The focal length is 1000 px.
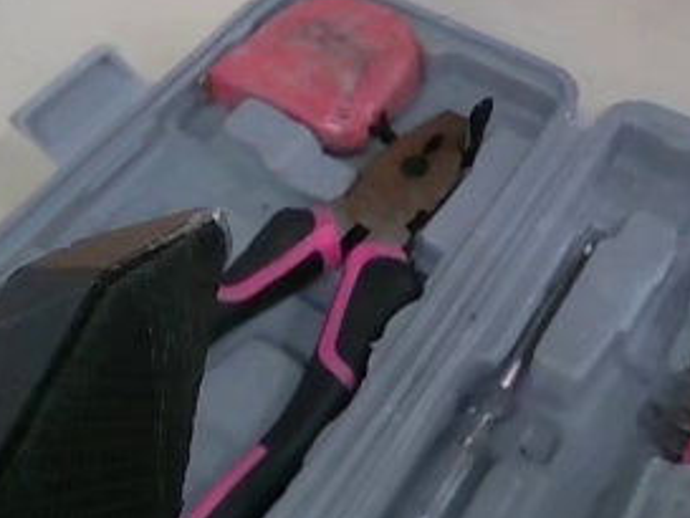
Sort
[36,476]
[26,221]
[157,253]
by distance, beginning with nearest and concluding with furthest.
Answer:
[36,476] → [157,253] → [26,221]

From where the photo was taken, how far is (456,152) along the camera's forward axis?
1.009 feet

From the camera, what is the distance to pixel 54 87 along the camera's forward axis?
1.021ft

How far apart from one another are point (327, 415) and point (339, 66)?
120 mm

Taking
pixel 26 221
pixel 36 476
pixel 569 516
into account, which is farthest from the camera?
pixel 26 221

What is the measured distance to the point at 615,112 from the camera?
31.2 centimetres

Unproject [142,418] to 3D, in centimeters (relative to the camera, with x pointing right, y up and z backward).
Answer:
(-1.5, -1.2, -8.2)

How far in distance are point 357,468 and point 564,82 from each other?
0.147m

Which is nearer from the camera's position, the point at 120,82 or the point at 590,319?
the point at 590,319

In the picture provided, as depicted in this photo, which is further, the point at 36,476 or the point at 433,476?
the point at 433,476

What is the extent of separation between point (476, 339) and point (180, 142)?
12.0 centimetres

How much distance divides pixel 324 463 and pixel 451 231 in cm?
8.0

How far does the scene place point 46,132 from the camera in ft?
1.035

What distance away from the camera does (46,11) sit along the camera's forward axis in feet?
1.249

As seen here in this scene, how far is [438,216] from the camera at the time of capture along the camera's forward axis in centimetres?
29.6

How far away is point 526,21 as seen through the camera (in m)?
0.366

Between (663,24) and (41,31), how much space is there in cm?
23.0

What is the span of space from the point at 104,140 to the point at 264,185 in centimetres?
5.0

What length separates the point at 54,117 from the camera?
316mm

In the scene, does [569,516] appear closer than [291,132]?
Yes

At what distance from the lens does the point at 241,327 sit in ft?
0.927

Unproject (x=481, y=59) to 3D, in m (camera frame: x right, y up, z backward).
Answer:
(0.046, 0.068, -0.333)

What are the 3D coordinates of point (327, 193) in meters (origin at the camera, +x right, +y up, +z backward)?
(-0.005, 0.020, -0.306)
